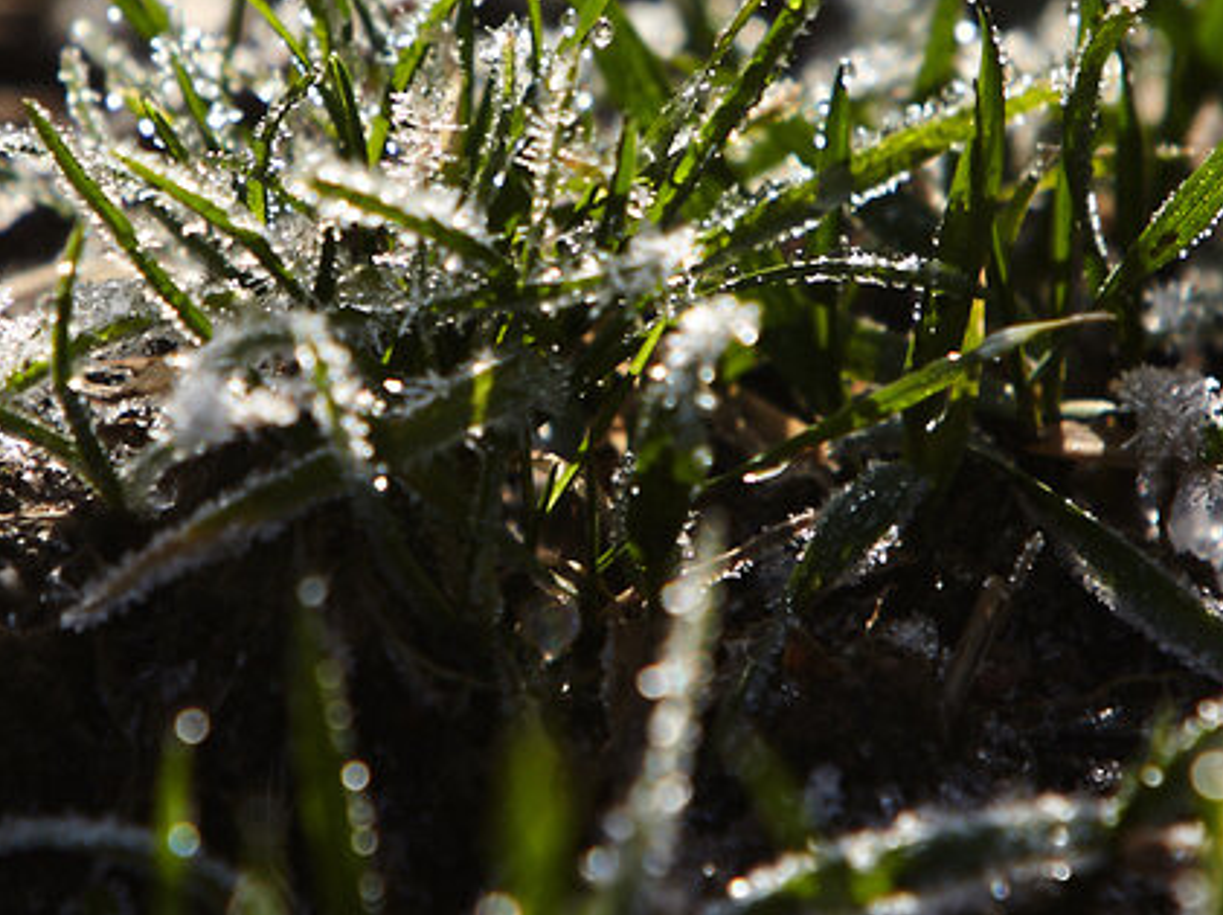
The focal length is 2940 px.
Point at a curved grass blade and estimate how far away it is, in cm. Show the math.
Pixel: (315, 483)
Edges: (65, 617), (535, 367)
Apparent size = √((535 − 65)² + (617 − 367)²) = 532 px
Physical size ≈ 4.0 cm
Depth = focal length × physical size / apparent size = 2940 × 4.0 / 532 = 22.1 cm
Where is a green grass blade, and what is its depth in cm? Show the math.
Pixel: (916, 861)
Edges: (707, 913), (1108, 817)
Apparent size = √((1108 − 707)² + (913 − 817)²) = 412 px
Physical size ≈ 2.8 cm
Depth = focal length × physical size / apparent size = 2940 × 2.8 / 412 = 20.0 cm
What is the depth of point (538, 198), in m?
0.23
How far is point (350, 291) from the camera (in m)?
0.23
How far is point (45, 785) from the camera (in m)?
0.22
